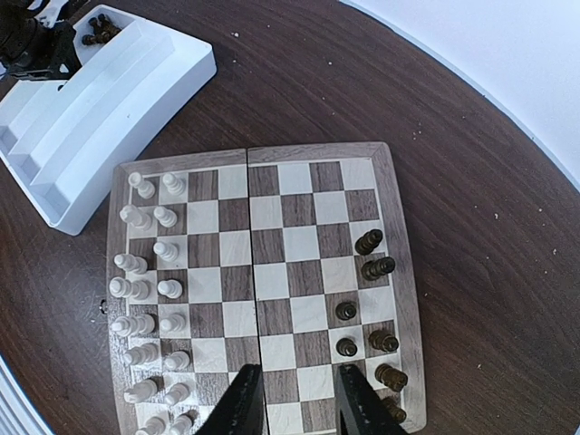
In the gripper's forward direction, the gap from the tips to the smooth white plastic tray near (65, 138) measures 22.9cm.
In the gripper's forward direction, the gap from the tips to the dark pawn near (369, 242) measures 14.6cm.
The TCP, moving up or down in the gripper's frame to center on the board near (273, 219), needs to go 2.6cm down.
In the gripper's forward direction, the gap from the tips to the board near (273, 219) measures 18.5cm.
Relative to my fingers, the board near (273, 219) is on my left.
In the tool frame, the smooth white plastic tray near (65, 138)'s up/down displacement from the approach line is 5.6cm up.
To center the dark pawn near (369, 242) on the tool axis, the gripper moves 5.7cm right and 2.8cm down.
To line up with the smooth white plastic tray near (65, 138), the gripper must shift left.
